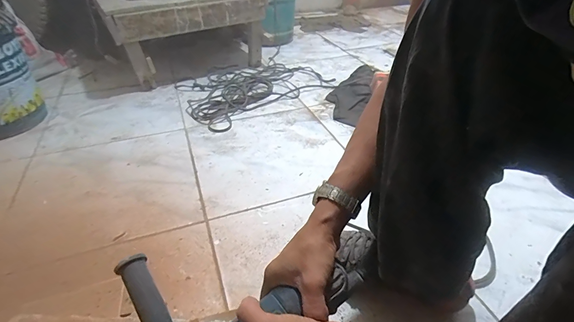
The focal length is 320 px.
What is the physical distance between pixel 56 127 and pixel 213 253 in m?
0.681

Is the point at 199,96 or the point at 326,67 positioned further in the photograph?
the point at 326,67

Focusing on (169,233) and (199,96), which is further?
(199,96)

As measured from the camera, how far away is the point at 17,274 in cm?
56.2

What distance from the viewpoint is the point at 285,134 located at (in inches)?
37.05

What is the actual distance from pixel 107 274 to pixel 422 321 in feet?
1.749

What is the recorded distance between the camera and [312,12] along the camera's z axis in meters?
1.902

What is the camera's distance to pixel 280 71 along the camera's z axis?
1.278m

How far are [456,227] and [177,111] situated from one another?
87.5 centimetres

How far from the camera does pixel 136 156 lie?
0.836 metres

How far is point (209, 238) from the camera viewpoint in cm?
63.7

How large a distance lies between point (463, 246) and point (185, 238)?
1.602ft

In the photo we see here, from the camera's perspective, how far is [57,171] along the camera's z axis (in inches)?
30.68

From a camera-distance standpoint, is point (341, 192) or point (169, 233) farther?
point (169, 233)

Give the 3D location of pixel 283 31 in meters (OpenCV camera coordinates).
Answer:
(-0.018, -0.598, 1.473)

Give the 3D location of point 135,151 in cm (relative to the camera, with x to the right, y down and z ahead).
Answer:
(-40.4, -2.5, 85.1)

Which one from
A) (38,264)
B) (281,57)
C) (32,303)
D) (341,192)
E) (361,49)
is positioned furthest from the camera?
(361,49)

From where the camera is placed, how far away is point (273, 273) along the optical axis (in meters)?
0.395

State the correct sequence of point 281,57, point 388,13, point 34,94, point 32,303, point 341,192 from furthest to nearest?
1. point 388,13
2. point 281,57
3. point 34,94
4. point 32,303
5. point 341,192

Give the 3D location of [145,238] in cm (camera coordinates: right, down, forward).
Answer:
(-27.8, 15.2, 62.9)

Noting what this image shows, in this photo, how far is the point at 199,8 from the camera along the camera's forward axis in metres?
1.060

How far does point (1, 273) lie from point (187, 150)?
44.4 centimetres

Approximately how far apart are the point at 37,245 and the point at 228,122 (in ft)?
1.787
